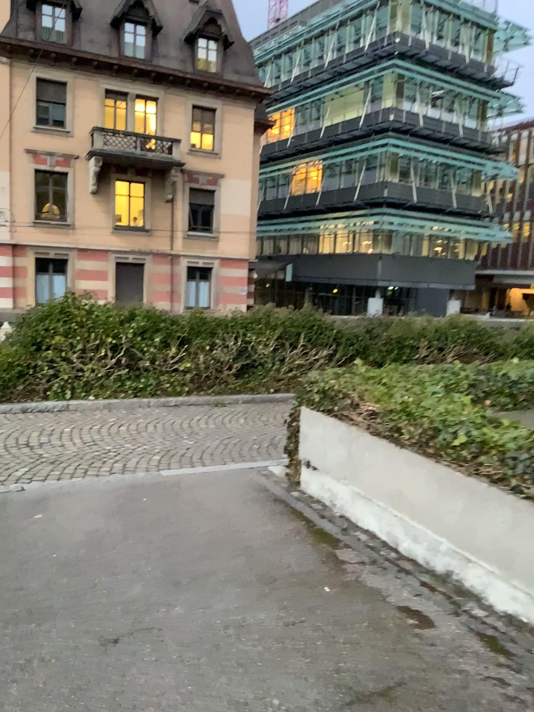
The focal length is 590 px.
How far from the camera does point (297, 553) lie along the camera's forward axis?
3.56m

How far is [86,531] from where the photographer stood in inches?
147

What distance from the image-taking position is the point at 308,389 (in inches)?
178

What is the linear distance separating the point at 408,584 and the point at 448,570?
230 millimetres

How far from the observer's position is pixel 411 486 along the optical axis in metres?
3.47

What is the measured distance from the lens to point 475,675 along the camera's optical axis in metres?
2.44

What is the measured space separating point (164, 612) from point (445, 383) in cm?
246

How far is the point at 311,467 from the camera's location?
4512 mm

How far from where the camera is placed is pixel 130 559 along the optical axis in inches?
133

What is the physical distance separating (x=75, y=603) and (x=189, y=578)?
60 cm

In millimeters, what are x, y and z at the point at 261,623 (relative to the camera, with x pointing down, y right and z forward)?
(1284, -21, 2760)

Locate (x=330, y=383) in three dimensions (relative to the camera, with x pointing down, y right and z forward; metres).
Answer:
(0.27, 0.49, 4.41)

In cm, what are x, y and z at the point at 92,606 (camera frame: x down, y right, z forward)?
(125, -84, 286)

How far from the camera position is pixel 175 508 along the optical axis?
4.19 metres

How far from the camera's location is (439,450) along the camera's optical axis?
3.36m

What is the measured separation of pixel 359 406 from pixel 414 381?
1.63ft

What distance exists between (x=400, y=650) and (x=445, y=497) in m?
0.90
